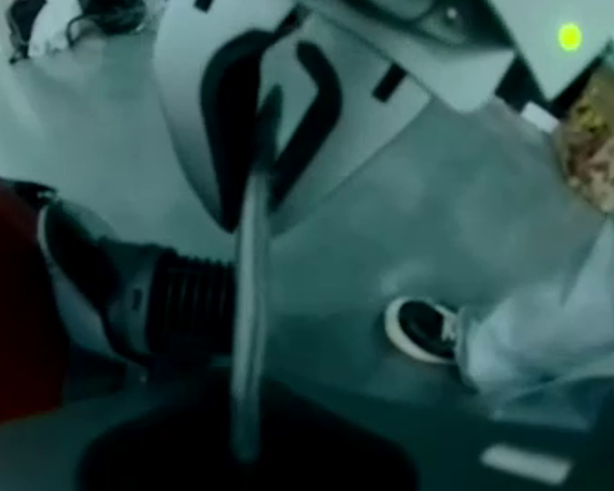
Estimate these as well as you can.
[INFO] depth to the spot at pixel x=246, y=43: 8.9 centimeters
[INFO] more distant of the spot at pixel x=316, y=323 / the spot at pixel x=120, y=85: the spot at pixel x=120, y=85
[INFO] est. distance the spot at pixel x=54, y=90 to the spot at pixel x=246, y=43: 130.1 centimeters
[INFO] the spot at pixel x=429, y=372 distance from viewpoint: 48.8 centimeters
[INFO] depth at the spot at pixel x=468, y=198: 73.6 centimeters
